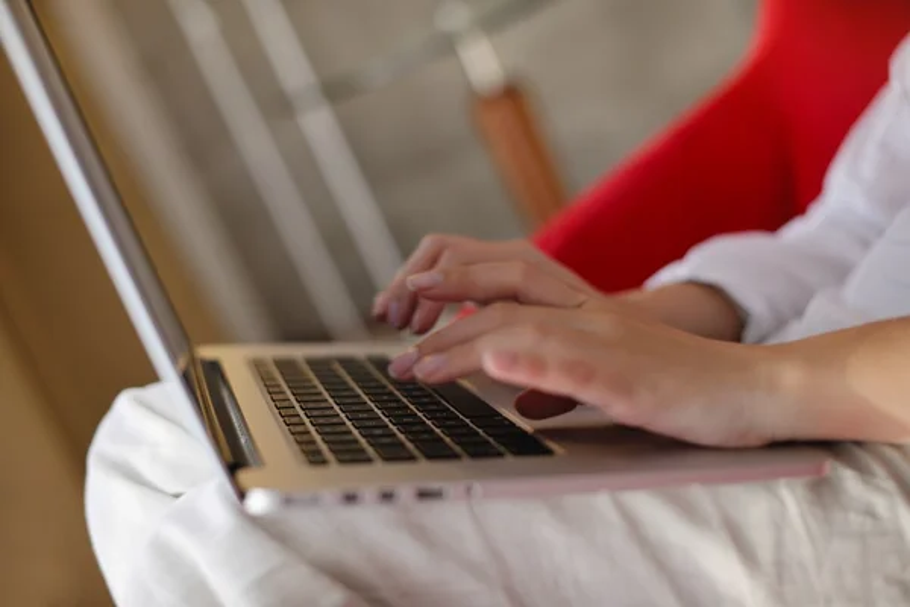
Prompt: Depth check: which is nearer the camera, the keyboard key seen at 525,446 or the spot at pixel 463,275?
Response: the keyboard key seen at 525,446

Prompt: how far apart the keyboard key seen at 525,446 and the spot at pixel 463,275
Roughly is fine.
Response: roughly 131 millimetres

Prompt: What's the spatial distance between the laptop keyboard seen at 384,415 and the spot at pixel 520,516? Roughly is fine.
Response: roughly 113 millimetres

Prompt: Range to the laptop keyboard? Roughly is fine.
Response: roughly 655 millimetres

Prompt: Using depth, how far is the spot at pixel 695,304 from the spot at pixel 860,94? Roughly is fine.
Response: roughly 266 millimetres

